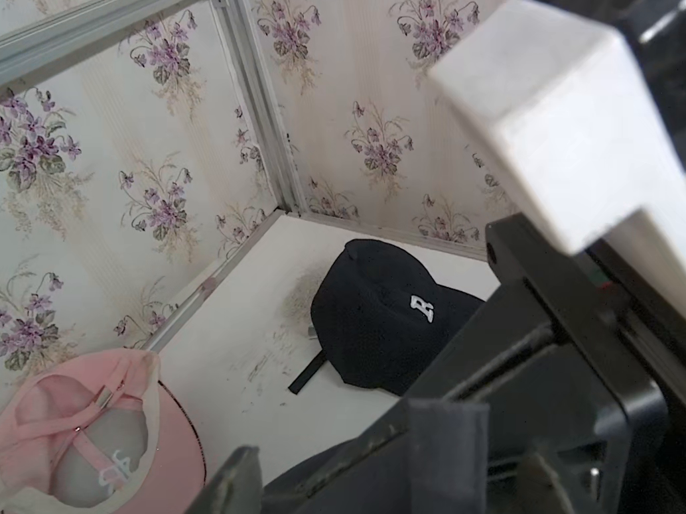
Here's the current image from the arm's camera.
1. From the jaws, how far left or right is the black cap @ [389, 318]? Give it in cm.
0.3 left
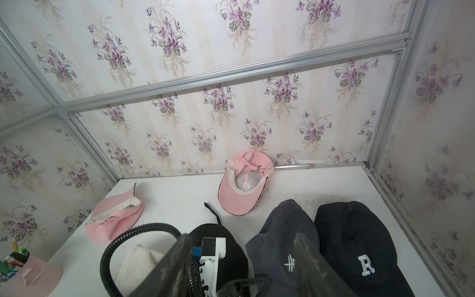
2. From the jaws, how far left or right is the black cap @ [357, 245]? Give it in cm.
25.5 right
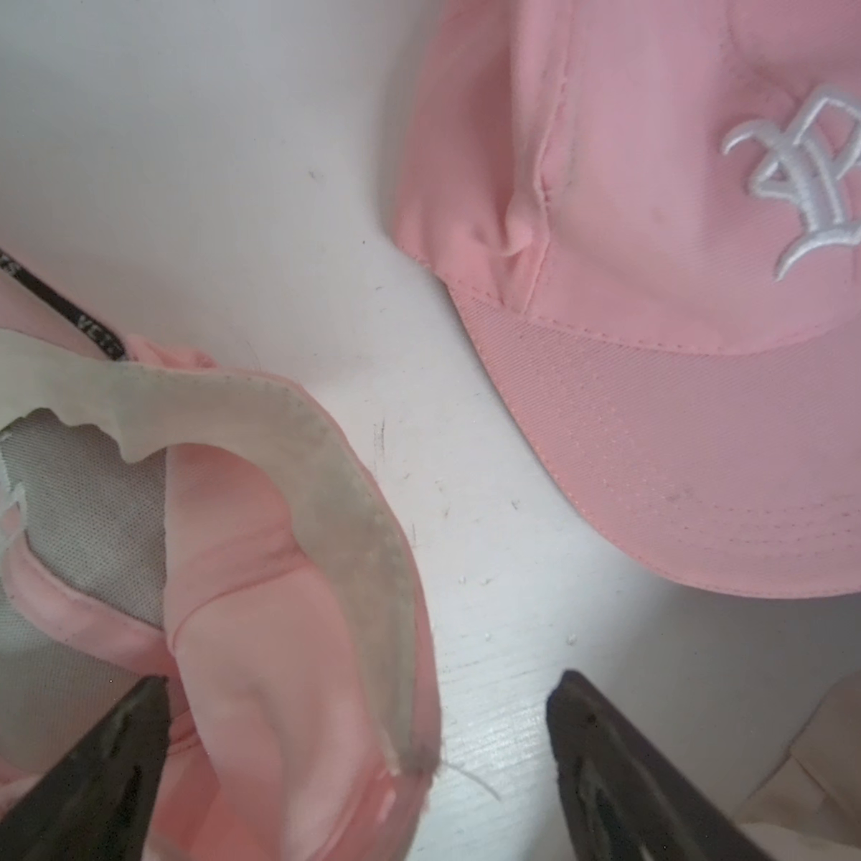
3. From the jaws, how far left or right is the pink cap @ [681, 174]? Give it in cm.
8.2 right
